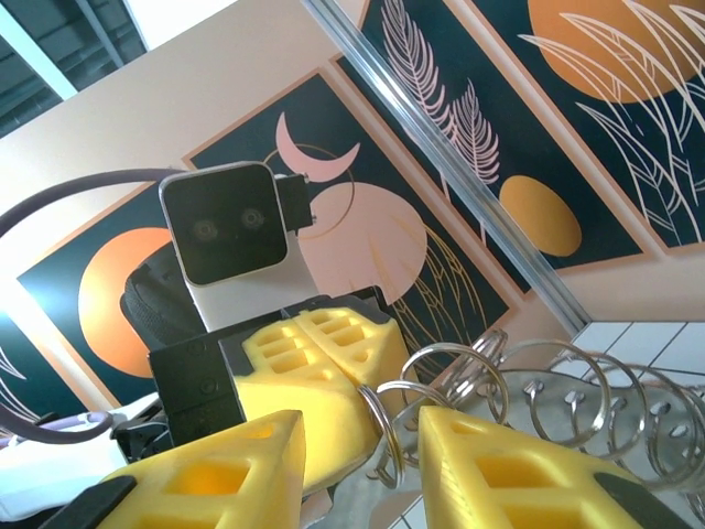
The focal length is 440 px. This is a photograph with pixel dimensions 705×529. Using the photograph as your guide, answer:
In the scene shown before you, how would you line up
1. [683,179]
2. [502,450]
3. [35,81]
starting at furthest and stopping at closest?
[35,81]
[683,179]
[502,450]

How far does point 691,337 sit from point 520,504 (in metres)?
0.709

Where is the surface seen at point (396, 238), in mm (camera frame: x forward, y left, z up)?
(853, -86, 59)

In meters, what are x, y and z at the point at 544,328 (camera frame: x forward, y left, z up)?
(0.880, -0.391, -0.122)

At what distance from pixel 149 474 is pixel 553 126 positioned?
69.6 centimetres

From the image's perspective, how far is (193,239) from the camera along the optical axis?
16.4cm

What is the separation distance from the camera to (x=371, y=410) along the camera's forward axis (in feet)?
0.326

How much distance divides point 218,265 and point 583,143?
23.87 inches

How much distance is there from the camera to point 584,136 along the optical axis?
600 mm

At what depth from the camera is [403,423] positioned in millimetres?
107

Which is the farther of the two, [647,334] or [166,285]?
[647,334]

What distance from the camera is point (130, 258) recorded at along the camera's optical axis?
2.475 feet

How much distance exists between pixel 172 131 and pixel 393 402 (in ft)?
2.683

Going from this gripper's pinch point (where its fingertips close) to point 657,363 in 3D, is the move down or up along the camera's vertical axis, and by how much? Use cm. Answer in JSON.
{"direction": "down", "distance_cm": 9.8}

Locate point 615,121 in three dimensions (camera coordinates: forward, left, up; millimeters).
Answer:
(551, -336, 188)

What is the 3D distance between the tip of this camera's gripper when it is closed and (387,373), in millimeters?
21

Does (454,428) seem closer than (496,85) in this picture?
Yes

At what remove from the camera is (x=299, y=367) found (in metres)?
0.117

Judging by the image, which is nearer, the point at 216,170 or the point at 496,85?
the point at 216,170

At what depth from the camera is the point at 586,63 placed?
0.529 metres

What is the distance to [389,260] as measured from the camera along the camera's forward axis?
0.845 meters

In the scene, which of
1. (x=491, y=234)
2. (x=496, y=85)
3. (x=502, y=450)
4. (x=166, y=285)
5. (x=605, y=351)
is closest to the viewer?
(x=502, y=450)

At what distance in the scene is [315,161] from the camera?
0.841 metres

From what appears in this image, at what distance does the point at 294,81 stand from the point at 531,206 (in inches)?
20.14

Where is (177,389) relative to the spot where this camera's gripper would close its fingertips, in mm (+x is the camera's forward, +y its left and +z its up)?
(64, 65, -9)

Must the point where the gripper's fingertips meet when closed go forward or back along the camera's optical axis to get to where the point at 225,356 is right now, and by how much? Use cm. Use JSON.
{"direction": "forward", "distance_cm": 4.0}

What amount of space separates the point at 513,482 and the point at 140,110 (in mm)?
886
